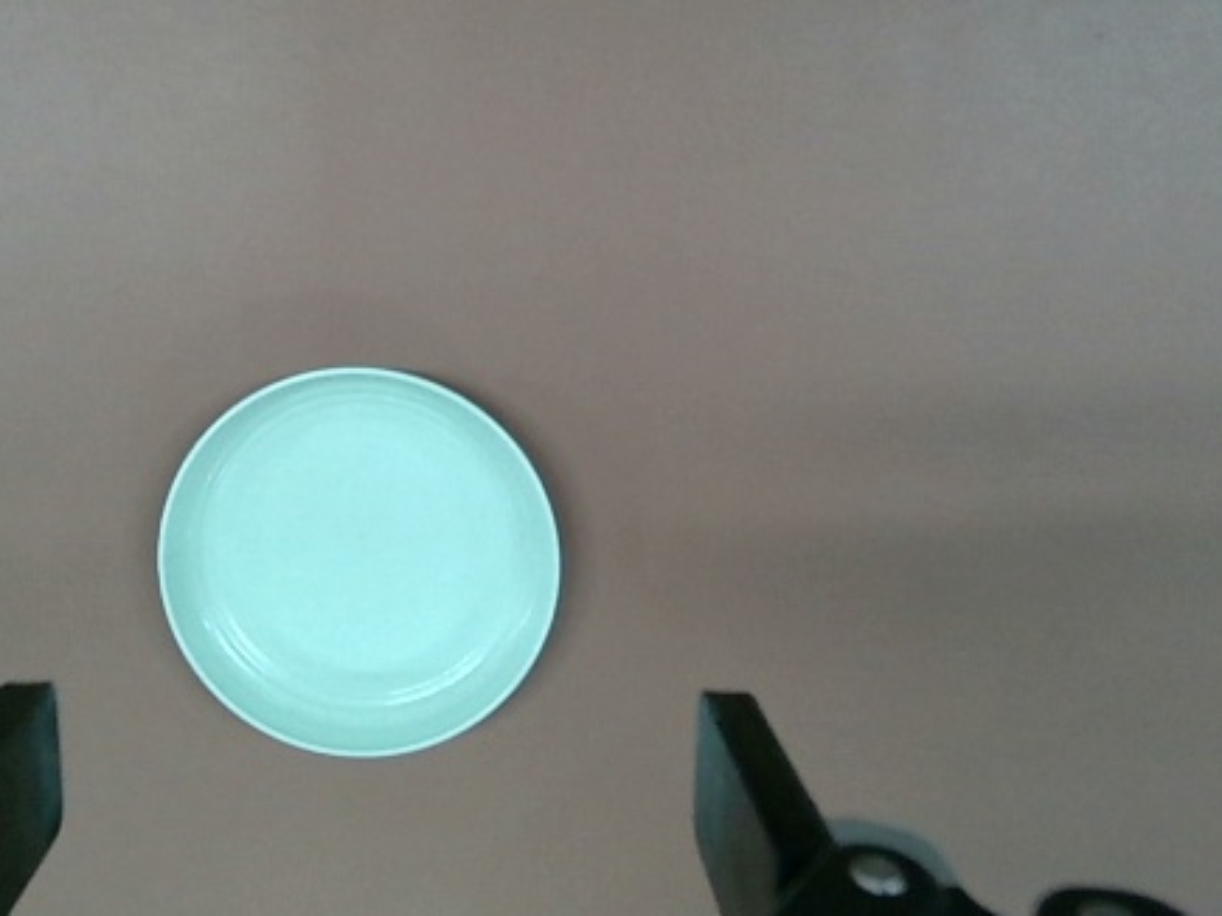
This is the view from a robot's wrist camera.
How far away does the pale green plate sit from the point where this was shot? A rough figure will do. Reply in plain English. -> From the lens, the pale green plate is about 556 millimeters away.
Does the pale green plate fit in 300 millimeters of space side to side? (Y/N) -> Y
